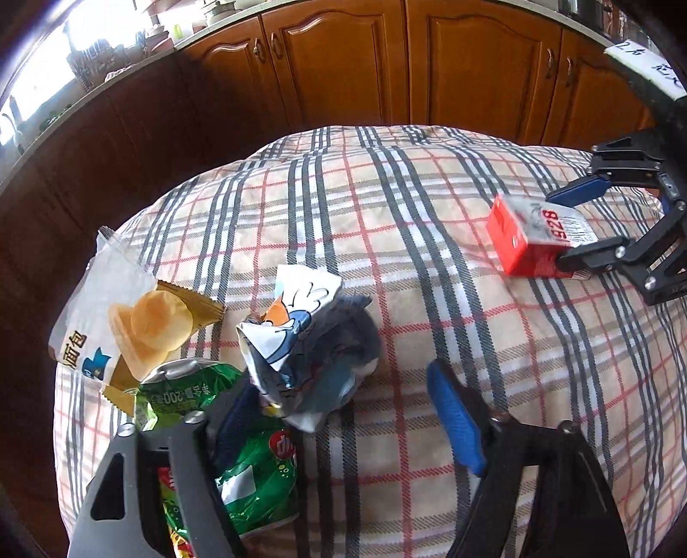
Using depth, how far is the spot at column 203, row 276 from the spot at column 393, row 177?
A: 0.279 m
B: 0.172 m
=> B
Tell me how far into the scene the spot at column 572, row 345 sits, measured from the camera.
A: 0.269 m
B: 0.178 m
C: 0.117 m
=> C
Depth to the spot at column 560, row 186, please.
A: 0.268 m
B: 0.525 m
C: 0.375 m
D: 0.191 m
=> D
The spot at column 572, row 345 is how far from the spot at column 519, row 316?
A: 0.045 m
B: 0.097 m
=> A
